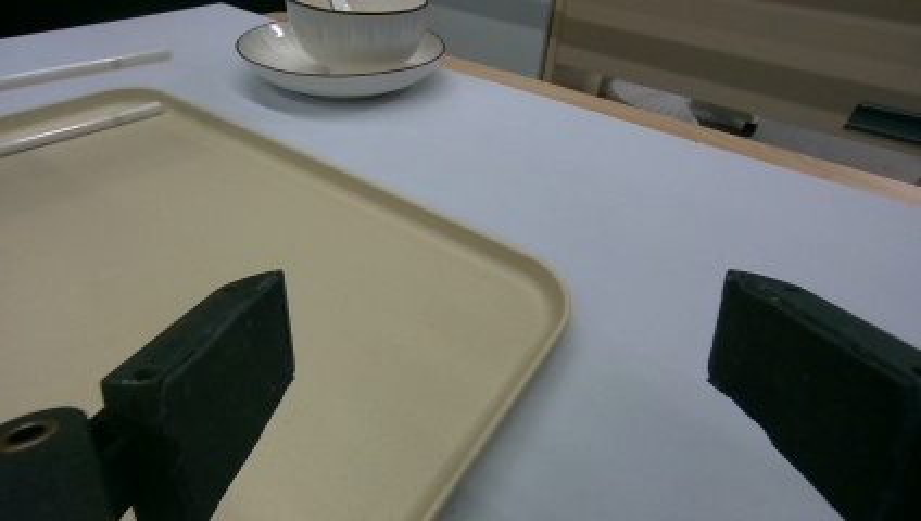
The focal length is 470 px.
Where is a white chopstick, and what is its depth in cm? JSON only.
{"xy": [148, 109], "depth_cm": 33.7}
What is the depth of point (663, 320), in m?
0.221
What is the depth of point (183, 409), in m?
0.060
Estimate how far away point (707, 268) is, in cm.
25.3
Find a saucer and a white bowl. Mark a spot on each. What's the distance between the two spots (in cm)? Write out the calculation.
Saucer: pixel (270, 48), depth ≈ 42.7 cm
White bowl: pixel (363, 37), depth ≈ 35.4 cm
Difference across the image ≈ 10.3 cm
Depth difference = 42.7 - 35.4 = 7.3 cm
Total distance = √(difference across the image² + depth difference²) = √(10.3² + 7.3²) = 12.6 cm
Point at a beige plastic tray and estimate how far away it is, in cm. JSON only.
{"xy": [168, 205], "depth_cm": 26.1}
